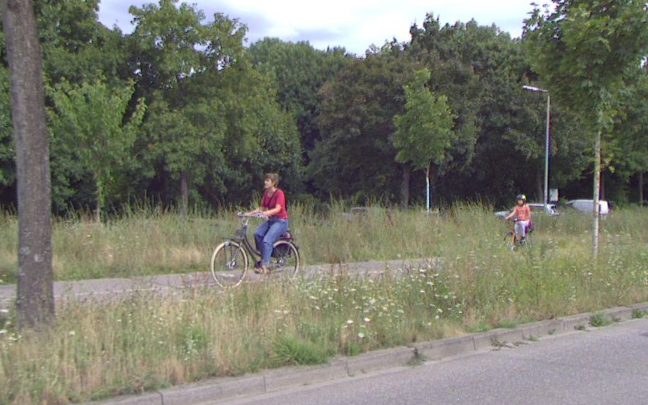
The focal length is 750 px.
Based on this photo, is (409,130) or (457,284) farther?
(409,130)

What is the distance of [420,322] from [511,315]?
1931mm

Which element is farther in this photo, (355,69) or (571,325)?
(355,69)

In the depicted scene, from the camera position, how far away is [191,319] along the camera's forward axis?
7.11 meters

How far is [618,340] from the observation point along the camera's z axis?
347 inches

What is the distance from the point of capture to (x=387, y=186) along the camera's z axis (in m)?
50.3

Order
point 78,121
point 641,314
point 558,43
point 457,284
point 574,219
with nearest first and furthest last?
1. point 457,284
2. point 641,314
3. point 558,43
4. point 78,121
5. point 574,219

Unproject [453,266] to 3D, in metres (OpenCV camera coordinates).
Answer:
(1.61, 0.77, 9.67)

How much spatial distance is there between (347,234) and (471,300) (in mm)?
8264

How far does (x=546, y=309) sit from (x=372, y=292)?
107 inches

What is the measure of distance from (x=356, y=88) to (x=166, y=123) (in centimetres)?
1387

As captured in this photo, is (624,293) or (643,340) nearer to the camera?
(643,340)

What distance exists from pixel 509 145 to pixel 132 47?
30776mm

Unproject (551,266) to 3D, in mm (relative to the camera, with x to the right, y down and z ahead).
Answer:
(3615, 989, 12424)

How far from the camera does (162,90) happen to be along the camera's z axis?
28615 millimetres

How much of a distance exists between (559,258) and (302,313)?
22.4 ft

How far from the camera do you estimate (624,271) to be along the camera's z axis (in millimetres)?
13188

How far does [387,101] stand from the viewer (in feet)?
131

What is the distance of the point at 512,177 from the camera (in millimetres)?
56597

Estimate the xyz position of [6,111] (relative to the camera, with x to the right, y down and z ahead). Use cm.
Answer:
(-1094, -301, 2503)

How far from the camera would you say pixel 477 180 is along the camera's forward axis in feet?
194

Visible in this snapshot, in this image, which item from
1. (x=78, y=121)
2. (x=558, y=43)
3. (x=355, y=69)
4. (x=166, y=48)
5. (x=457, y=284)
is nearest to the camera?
(x=457, y=284)

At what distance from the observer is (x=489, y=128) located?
50913 millimetres
